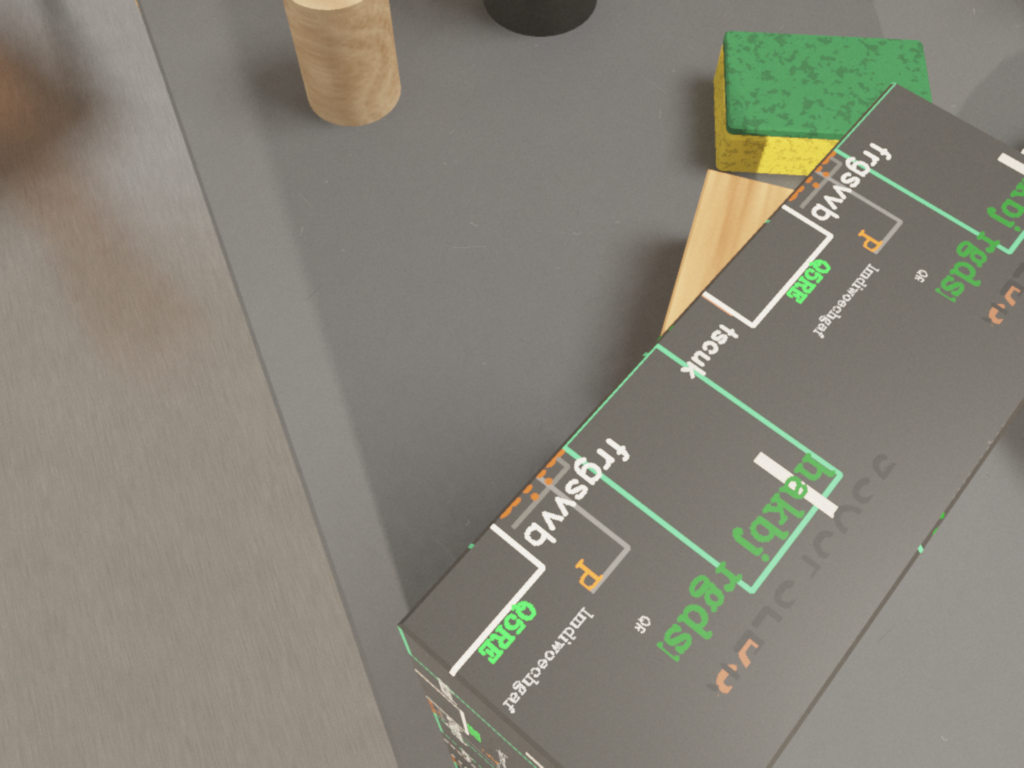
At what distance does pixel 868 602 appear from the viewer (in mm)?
164

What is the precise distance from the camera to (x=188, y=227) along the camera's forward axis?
1390 mm

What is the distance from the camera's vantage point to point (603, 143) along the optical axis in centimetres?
47.6

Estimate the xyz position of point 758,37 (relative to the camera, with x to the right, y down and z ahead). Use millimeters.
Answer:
(114, -161, 464)

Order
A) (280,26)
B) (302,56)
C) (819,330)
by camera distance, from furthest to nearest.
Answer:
(280,26)
(302,56)
(819,330)

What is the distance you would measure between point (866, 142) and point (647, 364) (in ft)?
0.236

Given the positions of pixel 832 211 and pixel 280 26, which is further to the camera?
pixel 280 26

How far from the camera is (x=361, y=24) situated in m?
0.430

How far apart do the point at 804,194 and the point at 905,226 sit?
0.81 inches

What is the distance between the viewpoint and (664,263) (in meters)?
0.444

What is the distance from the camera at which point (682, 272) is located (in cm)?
38.3

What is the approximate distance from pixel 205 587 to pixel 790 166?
0.909m

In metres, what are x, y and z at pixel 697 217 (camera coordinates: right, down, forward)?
(0.073, -0.066, 0.395)

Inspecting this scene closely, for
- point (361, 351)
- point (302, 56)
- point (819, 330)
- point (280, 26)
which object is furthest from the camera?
point (280, 26)

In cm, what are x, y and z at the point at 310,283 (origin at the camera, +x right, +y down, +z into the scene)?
(-8.8, -4.4, 43.9)

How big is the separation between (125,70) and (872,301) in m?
1.560

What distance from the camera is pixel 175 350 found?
4.263ft

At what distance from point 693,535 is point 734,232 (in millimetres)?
245

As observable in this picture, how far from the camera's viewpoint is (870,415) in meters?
0.180

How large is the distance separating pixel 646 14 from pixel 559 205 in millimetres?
131

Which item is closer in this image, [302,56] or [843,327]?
[843,327]

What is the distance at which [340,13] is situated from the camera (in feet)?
1.381
